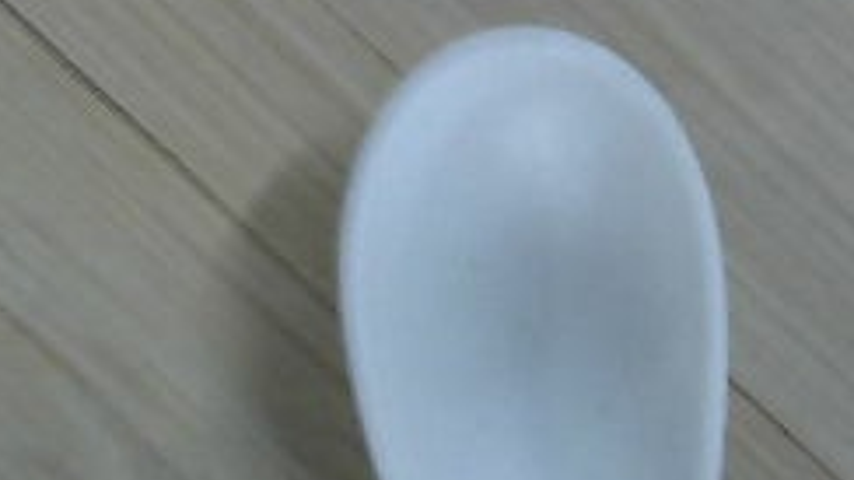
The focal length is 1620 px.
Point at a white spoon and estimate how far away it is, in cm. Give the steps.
Location: (533, 264)
Opposite edges: (383, 478), (719, 478)
Apparent size = 719 - 383 = 336 px
Physical size: about 3.2 cm
Distance = focal length * physical size / apparent size = 1620 * 3.2 / 336 = 15.4 cm
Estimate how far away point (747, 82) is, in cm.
17.1
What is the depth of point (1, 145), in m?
0.163
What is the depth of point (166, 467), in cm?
16.1
